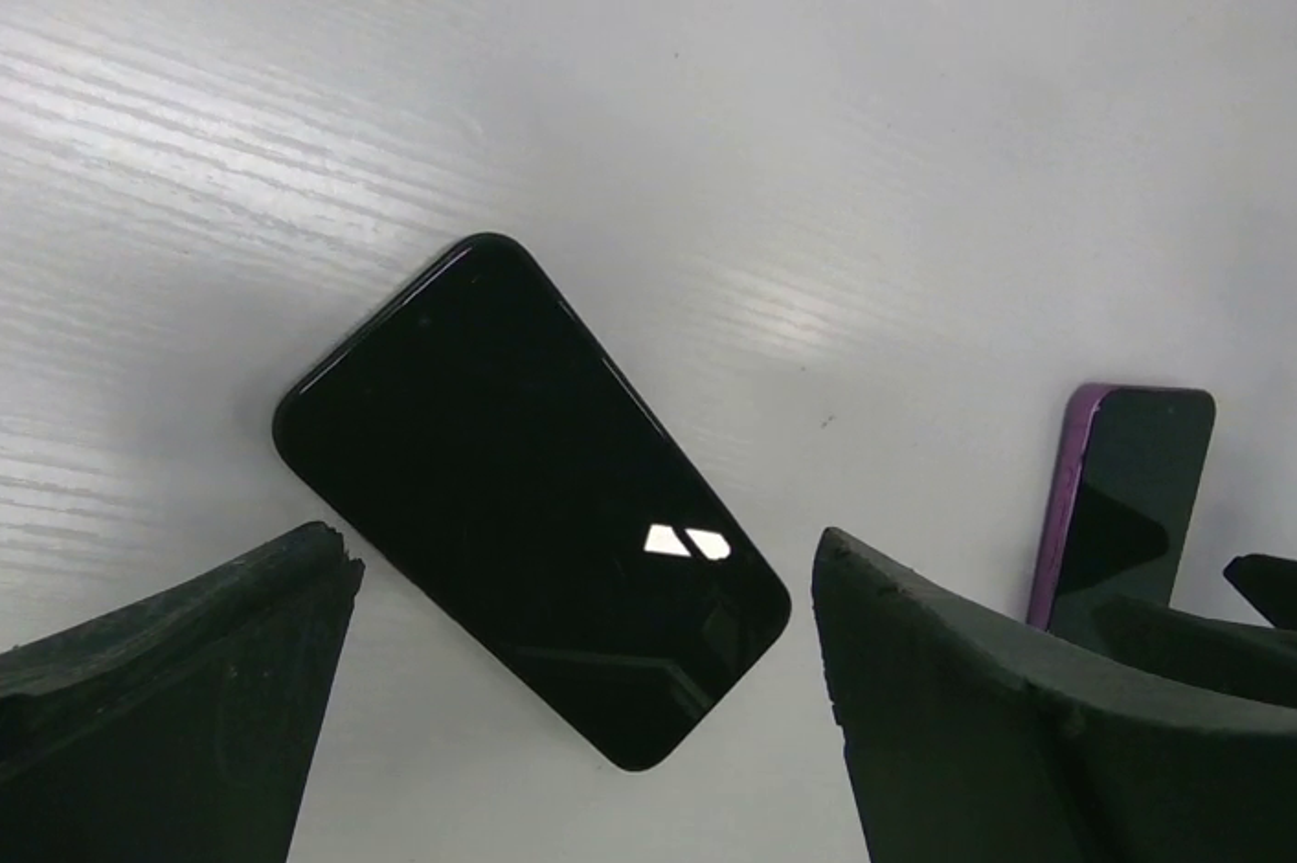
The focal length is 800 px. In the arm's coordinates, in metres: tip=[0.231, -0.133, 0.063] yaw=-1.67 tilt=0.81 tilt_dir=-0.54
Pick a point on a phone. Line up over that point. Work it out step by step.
Phone: pixel (469, 430)
Going straight down, the gripper lands at: (501, 483)
Error right in the image ≈ -0.008 m
Error up in the image ≈ 0.014 m
Image right, in the arm's axes = (cos(yaw), sin(yaw)) = (cos(-1.67), sin(-1.67)) = (-0.099, -0.995)
Image up, in the arm's axes = (-sin(yaw), cos(yaw)) = (0.995, -0.099)
Move = error right · image right + error up · image up = -0.008 · (-0.099, -0.995) + 0.014 · (0.995, -0.099) = (0.015, 0.007) m
Target = tip + move = (0.231, -0.133) + (0.015, 0.007) = (0.246, -0.126) m
Length of the move = √(0.015² + 0.007²) = 0.017 m
Lined up already (within 0.02 m)? 0.017 < 0.02, so yes
